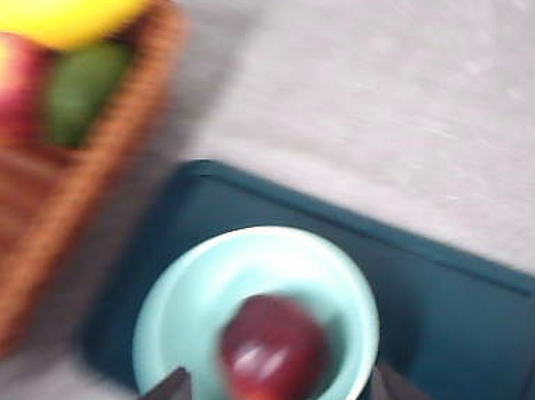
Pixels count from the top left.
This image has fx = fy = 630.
Prompt: farther from the fingertips — the plum at (x=275, y=353) or the teal bowl at (x=198, y=294)?
a: the teal bowl b: the plum
Response: a: the teal bowl

Prompt: If the robot picked up the plum at (x=275, y=353), which horizontal direction would it need to carry it to reach the dark tray at (x=474, y=327)?
a: right b: left
Response: a: right

Prompt: i'm wondering: would 40 cm forward leave the fingertips short of the dark tray at (x=474, y=327)?
a: Yes b: No
Response: b: No

